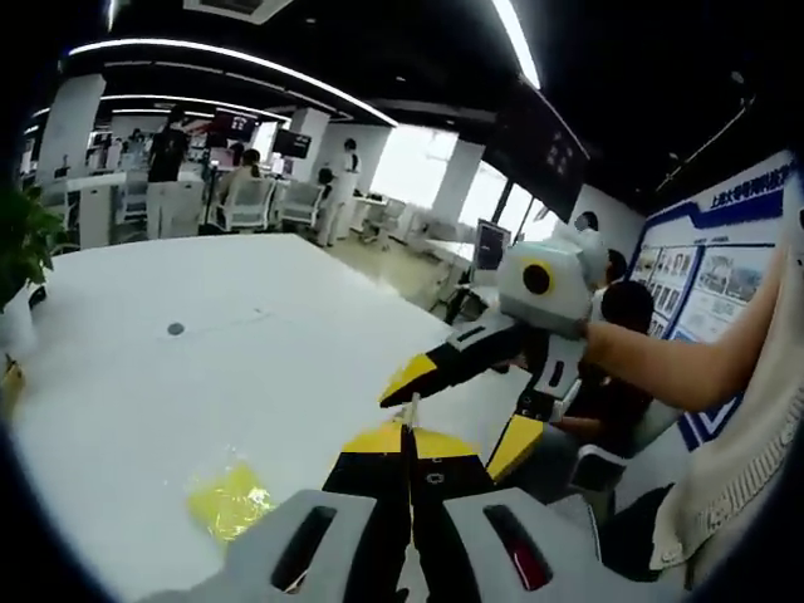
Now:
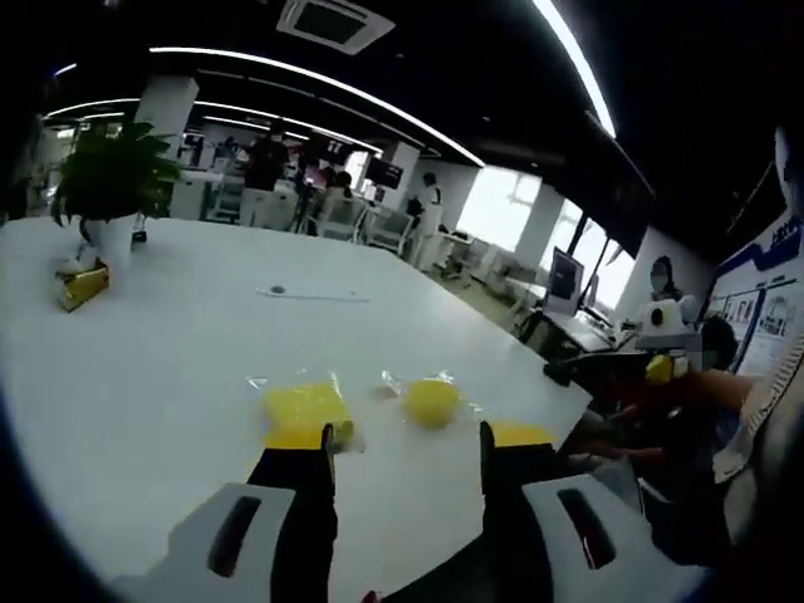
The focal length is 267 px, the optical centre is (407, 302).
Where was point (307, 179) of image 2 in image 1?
[212, 161]
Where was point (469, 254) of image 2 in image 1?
[385, 216]
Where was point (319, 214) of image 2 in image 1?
[227, 198]
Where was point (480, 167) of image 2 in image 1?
[393, 127]
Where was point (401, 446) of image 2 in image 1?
hidden
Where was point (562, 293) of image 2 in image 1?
[489, 265]
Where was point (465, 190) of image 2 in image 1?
[378, 151]
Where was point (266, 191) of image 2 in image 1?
[171, 182]
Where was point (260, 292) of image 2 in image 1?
[160, 337]
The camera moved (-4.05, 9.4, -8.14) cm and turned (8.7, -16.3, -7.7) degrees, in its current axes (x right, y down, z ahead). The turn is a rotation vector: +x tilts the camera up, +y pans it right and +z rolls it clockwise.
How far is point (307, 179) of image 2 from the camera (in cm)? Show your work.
Same point in image 1: (212, 161)
Lens distortion: too large to triangulate
Depth by eye ~ 303.2 cm
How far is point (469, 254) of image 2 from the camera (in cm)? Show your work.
Same point in image 1: (385, 216)
Lens distortion: small
Without the rotation = (385, 216) rotated by (-8.7, 16.3, 7.7) degrees = (470, 261)
Disparity in y = 261 - 254 = 7 px, too small to triangulate
Depth by eye ~ 491.4 cm
